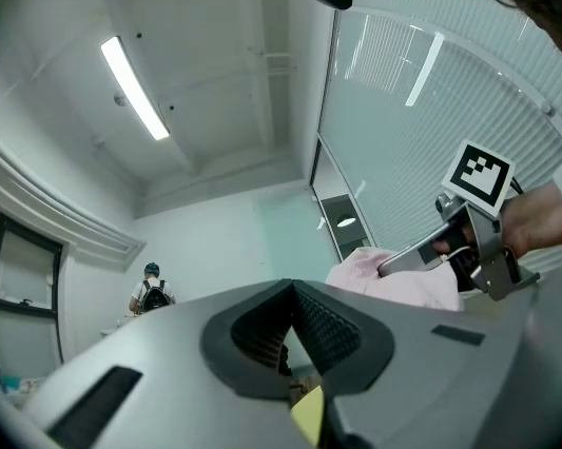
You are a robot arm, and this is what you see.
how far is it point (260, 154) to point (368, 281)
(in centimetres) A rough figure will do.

291 cm

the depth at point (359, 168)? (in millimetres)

969 mm

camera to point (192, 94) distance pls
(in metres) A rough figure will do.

1.57 m

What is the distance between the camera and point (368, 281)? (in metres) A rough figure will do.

0.15 m

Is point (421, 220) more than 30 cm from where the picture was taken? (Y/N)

Y

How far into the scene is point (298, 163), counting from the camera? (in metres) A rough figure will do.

2.52 m

